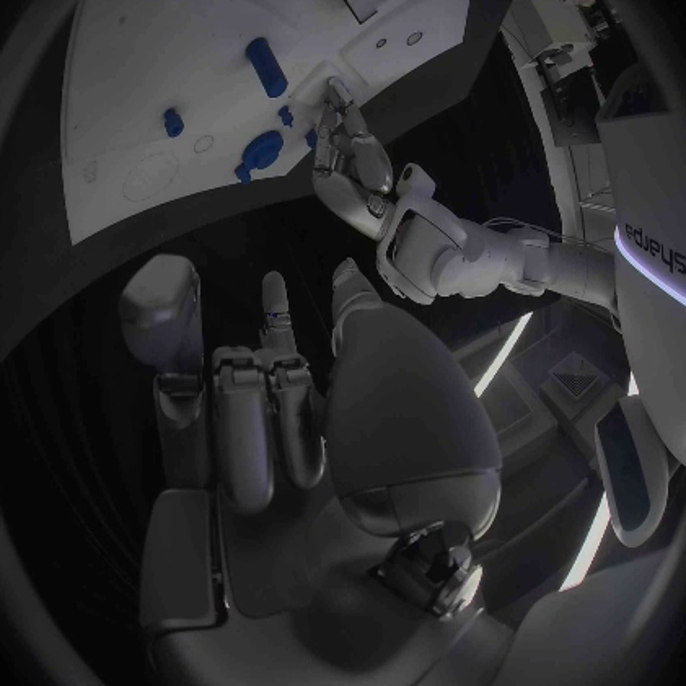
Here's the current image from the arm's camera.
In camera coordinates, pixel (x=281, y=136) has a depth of 0.236m.
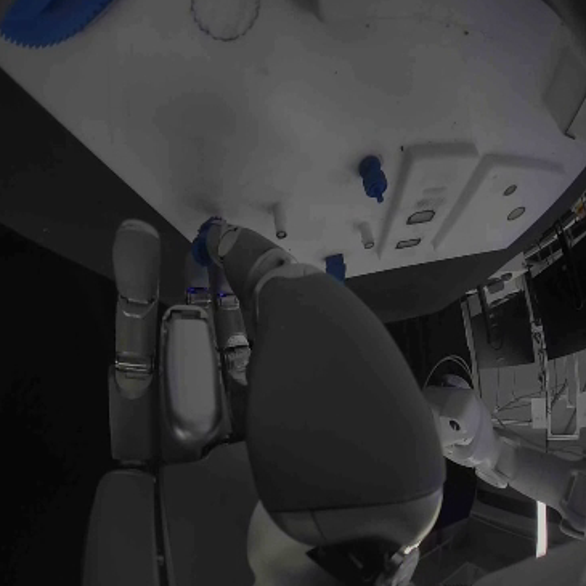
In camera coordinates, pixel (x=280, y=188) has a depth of 0.129m.
